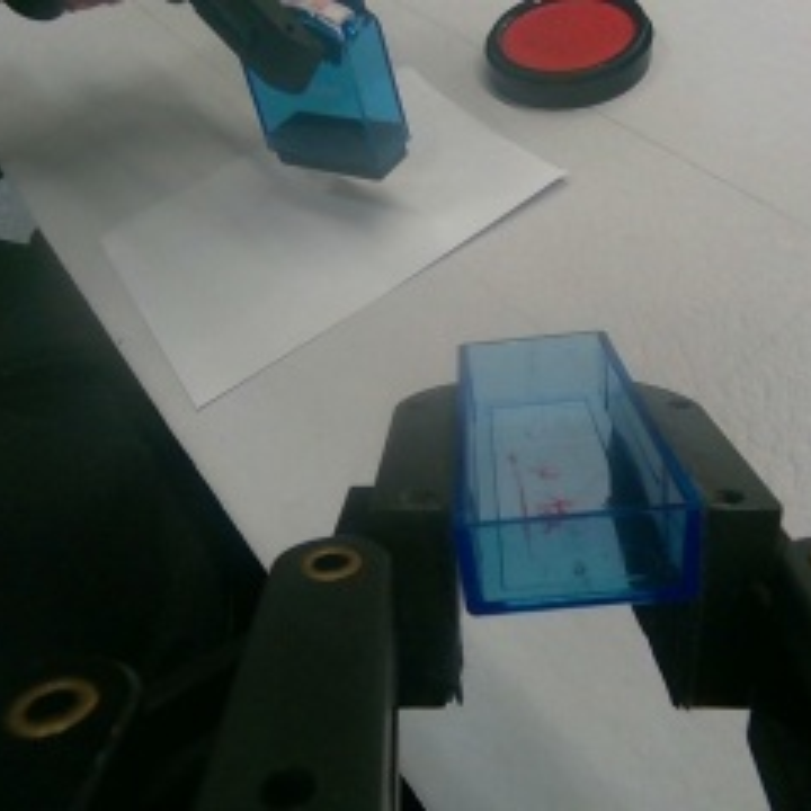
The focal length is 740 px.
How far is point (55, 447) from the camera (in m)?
0.256
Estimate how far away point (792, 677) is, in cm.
6.7
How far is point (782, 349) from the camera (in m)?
0.217
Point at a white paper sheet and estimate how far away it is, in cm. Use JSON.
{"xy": [278, 244], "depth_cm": 27.3}
